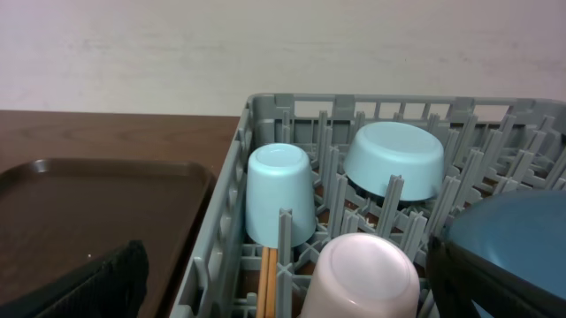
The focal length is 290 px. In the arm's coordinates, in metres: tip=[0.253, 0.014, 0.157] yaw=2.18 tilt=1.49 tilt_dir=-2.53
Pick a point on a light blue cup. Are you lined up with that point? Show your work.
Light blue cup: pixel (279, 179)
Going straight down, the gripper lands: below the image
Gap right in the image ≈ -0.002 m
Gap up in the image ≈ 0.143 m
Image right, in the arm's axes = (cos(yaw), sin(yaw)) = (cos(2.18), sin(2.18)) = (-0.572, 0.820)
Image up, in the arm's axes = (-sin(yaw), cos(yaw)) = (-0.820, -0.572)
Move = gap right · image right + gap up · image up = -0.002 · (-0.572, 0.820) + 0.143 · (-0.820, -0.572) = (-0.116, -0.083) m
New position = tip + move = (0.253, 0.014) + (-0.116, -0.083) = (0.137, -0.069) m
Distance to move = √((-0.116)² + (-0.083)²) = 0.143 m
Lined up (within 0.02 m)? 0.143 ≥ 0.02, so no
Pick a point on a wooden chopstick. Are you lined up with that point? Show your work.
Wooden chopstick: pixel (262, 291)
Going straight down, the gripper lands: below the image
Gap right in the image ≈ -0.018 m
Gap up in the image ≈ 0.092 m
Image right, in the arm's axes = (cos(yaw), sin(yaw)) = (cos(2.18), sin(2.18)) = (-0.572, 0.820)
Image up, in the arm's axes = (-sin(yaw), cos(yaw)) = (-0.820, -0.572)
Move = gap right · image right + gap up · image up = -0.018 · (-0.572, 0.820) + 0.092 · (-0.820, -0.572) = (-0.065, -0.067) m
New position = tip + move = (0.253, 0.014) + (-0.065, -0.067) = (0.188, -0.053) m
Distance to move = √((-0.065)² + (-0.067)²) = 0.093 m
Lined up (within 0.02 m)? 0.093 ≥ 0.02, so no
